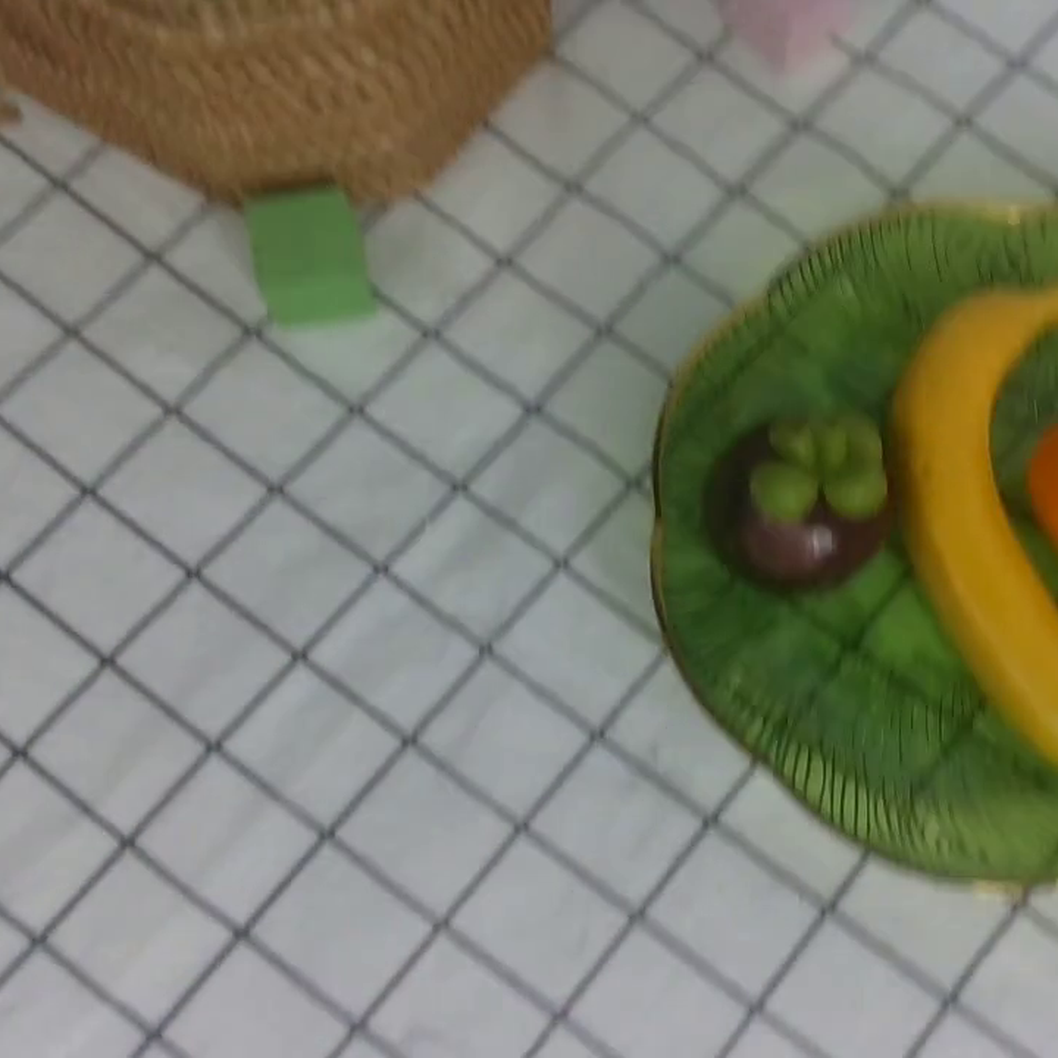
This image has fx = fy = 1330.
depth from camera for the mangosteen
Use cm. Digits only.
42.0
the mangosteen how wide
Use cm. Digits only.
5.6
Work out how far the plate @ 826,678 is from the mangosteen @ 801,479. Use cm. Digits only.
7.7
